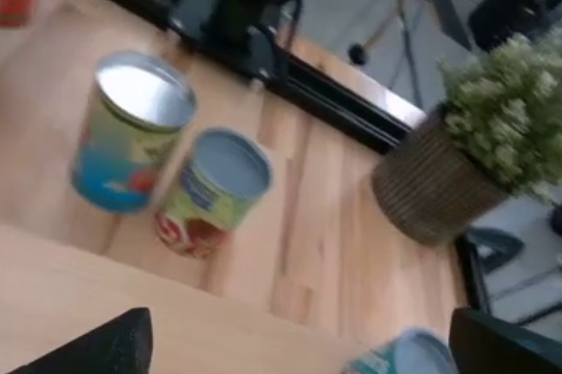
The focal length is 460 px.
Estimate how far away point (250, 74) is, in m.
0.519
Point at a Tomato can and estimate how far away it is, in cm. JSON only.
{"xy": [143, 102], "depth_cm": 29.0}
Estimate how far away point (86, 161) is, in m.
0.322
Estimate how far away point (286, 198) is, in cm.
46.0
